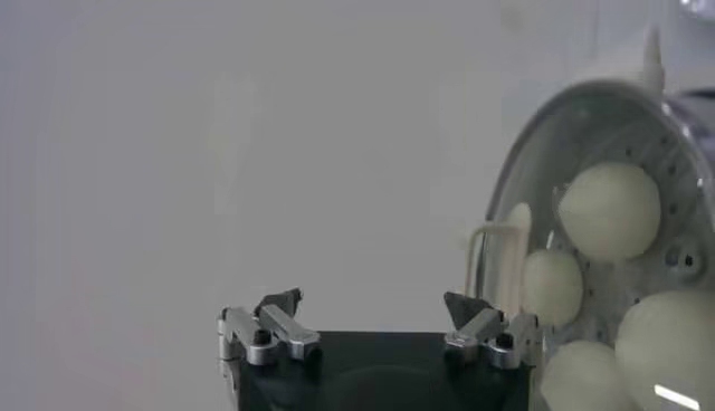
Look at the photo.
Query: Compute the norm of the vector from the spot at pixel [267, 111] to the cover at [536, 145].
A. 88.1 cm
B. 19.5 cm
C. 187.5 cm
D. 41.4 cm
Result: D
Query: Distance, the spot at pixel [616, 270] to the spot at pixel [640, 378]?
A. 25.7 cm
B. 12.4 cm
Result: B
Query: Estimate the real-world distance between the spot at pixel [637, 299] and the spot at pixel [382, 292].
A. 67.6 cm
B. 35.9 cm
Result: B
